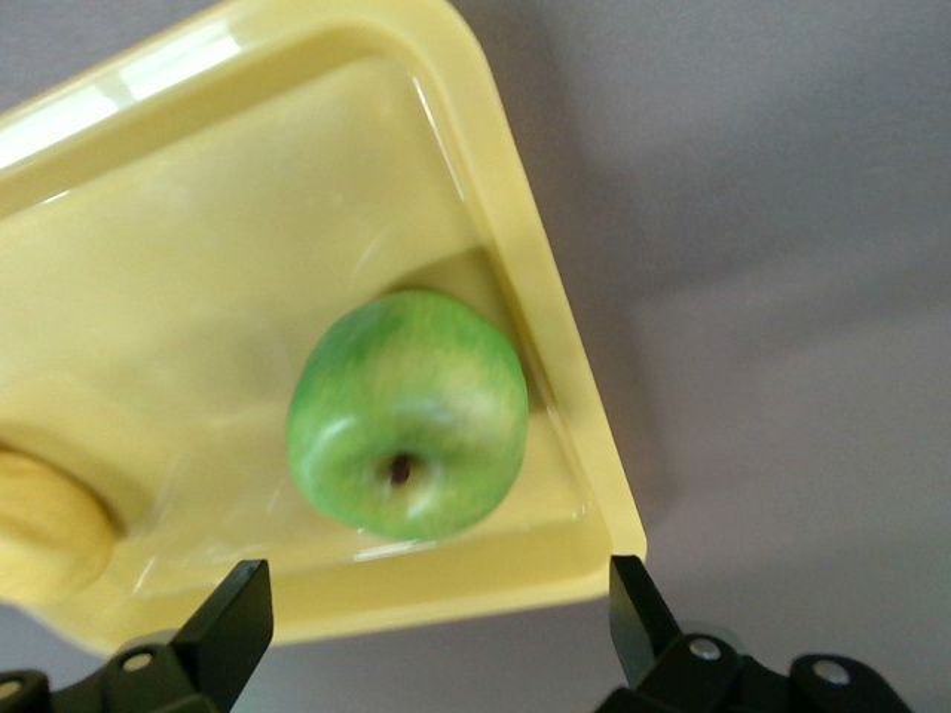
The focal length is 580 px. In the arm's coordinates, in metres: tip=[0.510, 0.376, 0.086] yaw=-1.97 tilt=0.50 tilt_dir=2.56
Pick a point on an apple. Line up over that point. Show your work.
Apple: at (409, 413)
Spot straight below the gripper: (451, 503)
Offset right in the picture ≈ -0.012 m
Offset up in the picture ≈ 0.034 m
Picture right, in the arm's axes = (cos(yaw), sin(yaw)) = (cos(-1.97), sin(-1.97)) = (-0.389, -0.921)
Picture up, in the arm's axes = (-sin(yaw), cos(yaw)) = (0.921, -0.389)
Move = offset right × picture right + offset up × picture up = -0.012 × (-0.389, -0.921) + 0.034 × (0.921, -0.389) = (0.036, -0.002) m
Target = tip + move = (0.510, 0.376) + (0.036, -0.002) = (0.546, 0.374) m
Distance to move = √(0.036² + (-0.002)²) = 0.036 m
Lined up before the move (within 0.02 m)? 0.036 ≥ 0.02, so no
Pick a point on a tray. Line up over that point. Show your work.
Tray: at (225, 296)
Spot straight below the gripper: (451, 503)
Offset right in the picture ≈ -0.096 m
Offset up in the picture ≈ 0.035 m
Picture right, in the arm's axes = (cos(yaw), sin(yaw)) = (cos(-1.97), sin(-1.97)) = (-0.389, -0.921)
Picture up, in the arm's axes = (-sin(yaw), cos(yaw)) = (0.921, -0.389)
Move = offset right × picture right + offset up × picture up = -0.096 × (-0.389, -0.921) + 0.035 × (0.921, -0.389) = (0.070, 0.075) m
Target = tip + move = (0.510, 0.376) + (0.070, 0.075) = (0.580, 0.451) m
Distance to move = √(0.070² + 0.075²) = 0.103 m
Lined up before the move (within 0.02 m)? 0.103 ≥ 0.02, so no
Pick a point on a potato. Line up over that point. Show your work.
Potato: at (46, 520)
Spot straight below the gripper: (451, 503)
Offset right in the picture ≈ -0.203 m
Offset up in the picture ≈ -0.077 m
Picture right, in the arm's axes = (cos(yaw), sin(yaw)) = (cos(-1.97), sin(-1.97)) = (-0.389, -0.921)
Picture up, in the arm's axes = (-sin(yaw), cos(yaw)) = (0.921, -0.389)
Move = offset right × picture right + offset up × picture up = -0.203 × (-0.389, -0.921) + (-0.077) × (0.921, -0.389) = (0.008, 0.217) m
Target = tip + move = (0.510, 0.376) + (0.008, 0.217) = (0.518, 0.593) m
Distance to move = √(0.008² + 0.217²) = 0.217 m
Lined up before the move (within 0.02 m)? 0.217 ≥ 0.02, so no
